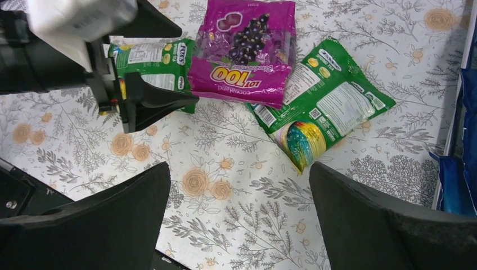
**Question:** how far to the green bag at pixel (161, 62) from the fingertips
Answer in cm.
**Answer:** 31.3 cm

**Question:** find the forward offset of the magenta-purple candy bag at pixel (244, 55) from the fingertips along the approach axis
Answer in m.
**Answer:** 0.221 m

